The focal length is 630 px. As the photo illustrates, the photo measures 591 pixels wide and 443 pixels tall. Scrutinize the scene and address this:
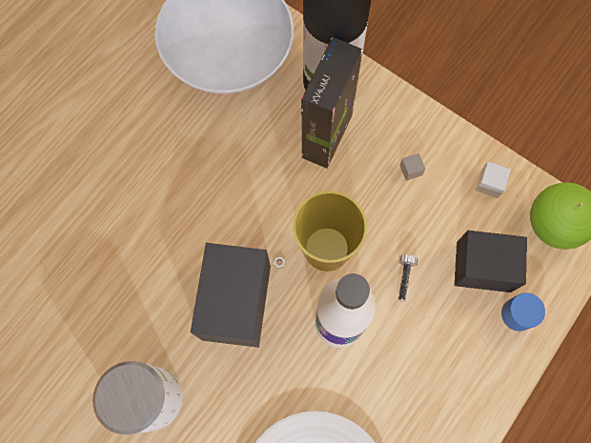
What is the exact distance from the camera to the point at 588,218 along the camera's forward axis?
739 mm

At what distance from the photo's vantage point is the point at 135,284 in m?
0.800

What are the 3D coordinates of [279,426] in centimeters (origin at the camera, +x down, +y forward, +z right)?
(23.7, 72.6, -1.8)

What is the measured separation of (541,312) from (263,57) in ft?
1.640

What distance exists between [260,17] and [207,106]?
149 millimetres

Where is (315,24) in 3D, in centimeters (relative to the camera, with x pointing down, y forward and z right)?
(-21.9, 70.0, 2.2)

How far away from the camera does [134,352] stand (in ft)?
2.545

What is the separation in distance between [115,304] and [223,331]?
0.177m

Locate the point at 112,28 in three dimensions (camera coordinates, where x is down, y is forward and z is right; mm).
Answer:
(-274, 906, -258)

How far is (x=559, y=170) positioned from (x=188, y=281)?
114.0cm

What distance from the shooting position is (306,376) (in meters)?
0.764

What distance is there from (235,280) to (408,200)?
0.864 feet

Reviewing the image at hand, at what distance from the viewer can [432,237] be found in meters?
0.812

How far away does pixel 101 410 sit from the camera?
25.62 inches

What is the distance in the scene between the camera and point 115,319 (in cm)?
78.7

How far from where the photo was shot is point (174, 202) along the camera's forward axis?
830mm

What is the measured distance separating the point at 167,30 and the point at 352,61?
0.989 feet

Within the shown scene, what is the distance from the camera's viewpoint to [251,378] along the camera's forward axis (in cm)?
76.4
